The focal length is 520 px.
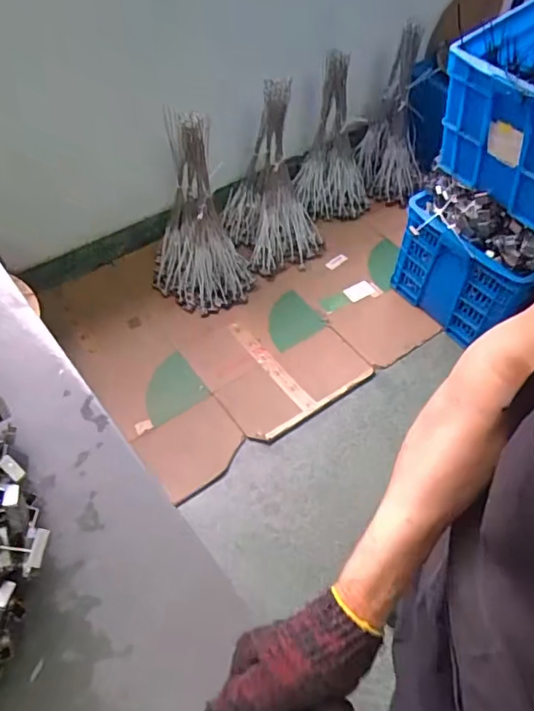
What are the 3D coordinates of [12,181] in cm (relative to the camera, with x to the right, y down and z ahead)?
(-82.3, -56.3, 167.8)

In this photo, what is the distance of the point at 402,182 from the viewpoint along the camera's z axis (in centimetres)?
208.0

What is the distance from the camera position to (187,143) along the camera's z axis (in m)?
1.45

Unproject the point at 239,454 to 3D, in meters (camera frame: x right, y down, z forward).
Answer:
(-0.075, 0.270, 1.415)

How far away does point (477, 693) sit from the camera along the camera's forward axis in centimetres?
35.4

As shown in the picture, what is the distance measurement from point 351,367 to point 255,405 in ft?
1.07

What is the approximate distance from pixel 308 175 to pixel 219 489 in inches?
48.51

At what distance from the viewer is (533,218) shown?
48.89 inches

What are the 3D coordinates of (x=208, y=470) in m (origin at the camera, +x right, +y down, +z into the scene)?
(-0.168, 0.328, 1.480)

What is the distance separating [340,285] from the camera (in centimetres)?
192.0

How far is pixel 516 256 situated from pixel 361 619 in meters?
1.20

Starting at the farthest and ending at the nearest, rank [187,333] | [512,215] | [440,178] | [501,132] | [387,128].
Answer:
[387,128], [187,333], [440,178], [512,215], [501,132]

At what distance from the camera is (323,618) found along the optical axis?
379mm

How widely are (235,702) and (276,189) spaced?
1.72 m

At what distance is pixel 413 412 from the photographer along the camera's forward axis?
4.973 feet

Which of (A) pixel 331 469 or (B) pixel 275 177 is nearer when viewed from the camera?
(A) pixel 331 469

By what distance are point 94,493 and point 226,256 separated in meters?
1.31

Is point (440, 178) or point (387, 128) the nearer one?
point (440, 178)

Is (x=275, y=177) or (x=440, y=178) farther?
(x=275, y=177)

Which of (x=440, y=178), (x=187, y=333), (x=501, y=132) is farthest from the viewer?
(x=187, y=333)

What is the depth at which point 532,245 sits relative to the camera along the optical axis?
4.235 ft

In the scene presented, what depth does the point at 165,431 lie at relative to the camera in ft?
4.88

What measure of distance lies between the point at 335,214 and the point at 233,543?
1.34 meters
